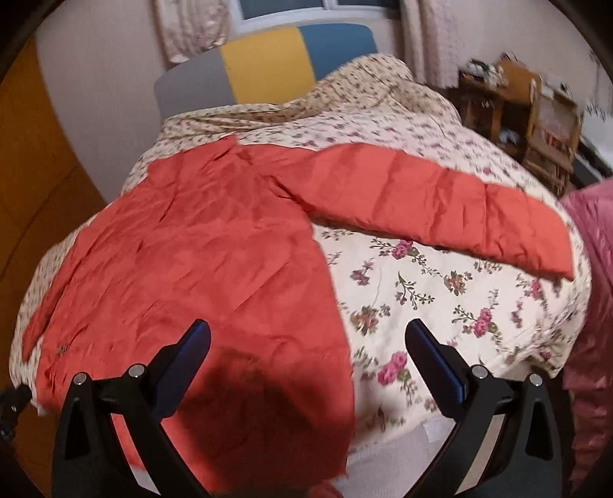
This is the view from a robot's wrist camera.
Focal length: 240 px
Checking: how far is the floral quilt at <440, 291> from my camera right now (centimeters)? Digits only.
21.5
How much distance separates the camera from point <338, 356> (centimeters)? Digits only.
17.6
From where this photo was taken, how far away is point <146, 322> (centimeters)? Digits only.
19.2
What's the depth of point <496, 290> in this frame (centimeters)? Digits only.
19.7
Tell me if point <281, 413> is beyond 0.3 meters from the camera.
no
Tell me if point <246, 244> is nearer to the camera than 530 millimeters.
yes
